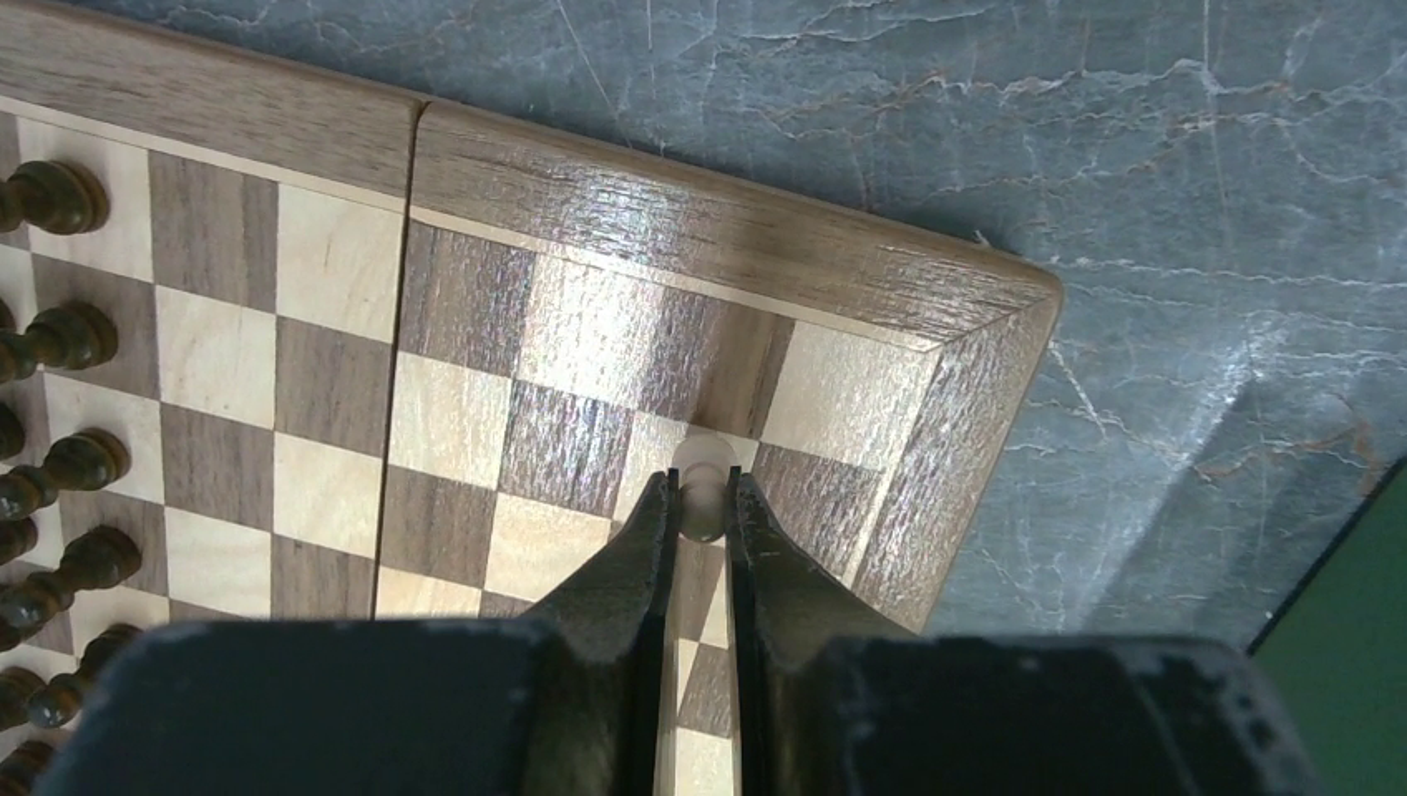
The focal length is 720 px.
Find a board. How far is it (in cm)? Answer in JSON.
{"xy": [442, 330], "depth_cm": 16.6}
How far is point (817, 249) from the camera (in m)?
0.153
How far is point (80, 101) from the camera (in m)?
0.154
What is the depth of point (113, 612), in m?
0.203
